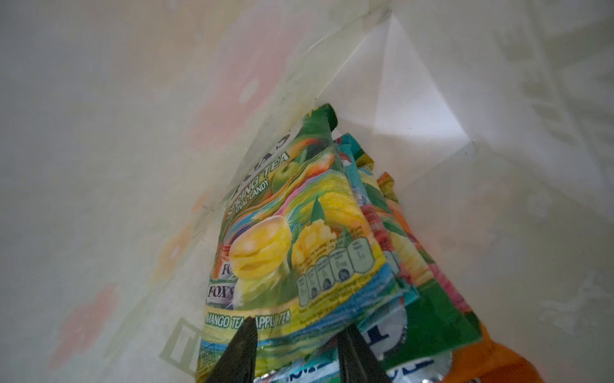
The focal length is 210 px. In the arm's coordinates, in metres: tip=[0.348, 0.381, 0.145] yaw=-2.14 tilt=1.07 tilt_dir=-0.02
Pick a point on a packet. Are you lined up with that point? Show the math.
Packet: at (301, 273)
Where the gripper would land if lowered straight down: (299, 328)
Gap right in the picture ~ 0.000 m
Gap up in the picture ~ 0.022 m
Picture right, in the arm's axes = (cos(yaw), sin(yaw)) = (cos(-2.14), sin(-2.14)) = (-0.539, -0.842)
Picture up, in the arm's axes = (-sin(yaw), cos(yaw)) = (0.842, -0.539)
Move = gap right * picture right + gap up * picture up = 0.000 * (-0.539, -0.842) + 0.022 * (0.842, -0.539) = (0.019, -0.012) m
New position = tip + move = (0.348, 0.381) + (0.019, -0.012) = (0.367, 0.369) m
Distance to move = sqrt(0.019**2 + (-0.012)**2) = 0.022 m
Lined up (within 0.02 m)? 0.022 >= 0.02, so no
